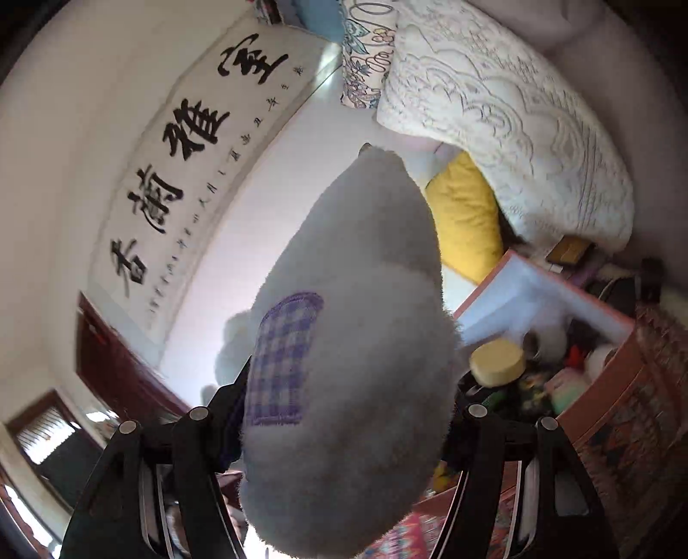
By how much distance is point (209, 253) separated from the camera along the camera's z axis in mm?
1106

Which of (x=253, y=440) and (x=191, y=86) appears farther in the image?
(x=191, y=86)

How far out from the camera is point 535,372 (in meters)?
0.30

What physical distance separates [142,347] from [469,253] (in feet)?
5.67

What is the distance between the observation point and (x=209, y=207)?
41.60 inches

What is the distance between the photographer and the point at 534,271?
1.185ft

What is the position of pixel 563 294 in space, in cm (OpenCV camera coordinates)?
(33.0, 0.3, 28.6)

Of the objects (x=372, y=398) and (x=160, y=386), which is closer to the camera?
(x=372, y=398)

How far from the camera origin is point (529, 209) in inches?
19.29

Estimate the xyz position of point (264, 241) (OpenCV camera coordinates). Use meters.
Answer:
(-0.312, -0.212, 1.076)

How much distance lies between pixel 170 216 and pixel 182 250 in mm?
184

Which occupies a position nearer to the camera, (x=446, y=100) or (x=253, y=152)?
(x=446, y=100)

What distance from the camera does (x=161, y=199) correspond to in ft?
3.43

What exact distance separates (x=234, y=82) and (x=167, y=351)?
146.7 centimetres

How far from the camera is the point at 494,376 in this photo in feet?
1.04

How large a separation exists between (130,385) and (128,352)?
12.55 inches

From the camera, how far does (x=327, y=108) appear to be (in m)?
0.90
